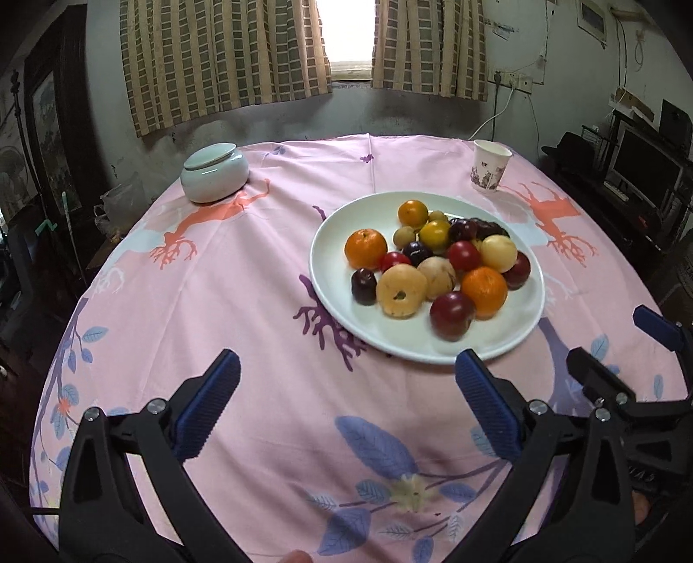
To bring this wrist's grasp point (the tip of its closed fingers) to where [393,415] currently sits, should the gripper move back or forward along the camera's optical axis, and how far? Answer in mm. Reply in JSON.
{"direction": "forward", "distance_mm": 50}

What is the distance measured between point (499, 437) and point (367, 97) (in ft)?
3.763

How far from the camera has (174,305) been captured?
0.263 meters

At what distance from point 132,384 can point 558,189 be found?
0.774 m

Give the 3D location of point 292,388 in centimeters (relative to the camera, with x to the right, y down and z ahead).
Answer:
(-4.4, 9.3, 20.1)

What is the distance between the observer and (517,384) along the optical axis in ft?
0.608

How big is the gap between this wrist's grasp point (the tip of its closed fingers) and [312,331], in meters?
0.113

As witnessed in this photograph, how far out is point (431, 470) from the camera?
0.481 feet

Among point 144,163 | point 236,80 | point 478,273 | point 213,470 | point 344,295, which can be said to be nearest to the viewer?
point 213,470

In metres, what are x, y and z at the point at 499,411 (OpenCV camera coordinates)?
(0.050, 0.044, 0.067)

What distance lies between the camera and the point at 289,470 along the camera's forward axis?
151mm

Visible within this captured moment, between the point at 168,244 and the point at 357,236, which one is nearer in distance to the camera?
the point at 357,236

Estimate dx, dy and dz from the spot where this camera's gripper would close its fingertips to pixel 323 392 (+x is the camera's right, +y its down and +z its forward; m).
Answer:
(-0.018, 0.059, 0.068)

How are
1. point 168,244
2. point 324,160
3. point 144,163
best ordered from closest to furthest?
1. point 168,244
2. point 324,160
3. point 144,163

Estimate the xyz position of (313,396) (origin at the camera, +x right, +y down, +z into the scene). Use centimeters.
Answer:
(-2.6, 9.7, 19.6)

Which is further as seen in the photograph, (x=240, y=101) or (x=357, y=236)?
(x=240, y=101)

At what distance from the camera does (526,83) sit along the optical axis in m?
0.772

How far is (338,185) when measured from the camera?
0.440 metres

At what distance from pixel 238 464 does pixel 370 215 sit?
30.8 centimetres

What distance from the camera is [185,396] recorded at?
0.232 feet

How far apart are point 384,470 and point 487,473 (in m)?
0.080

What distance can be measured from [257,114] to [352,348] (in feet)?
3.606

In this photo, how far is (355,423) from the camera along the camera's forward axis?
0.179m

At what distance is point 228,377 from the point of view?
9.5 centimetres

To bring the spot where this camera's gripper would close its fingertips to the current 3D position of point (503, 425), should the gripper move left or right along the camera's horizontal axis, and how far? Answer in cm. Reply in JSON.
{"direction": "right", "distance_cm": 5.0}

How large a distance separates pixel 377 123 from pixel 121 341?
1.123 m

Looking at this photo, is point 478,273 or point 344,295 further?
point 344,295
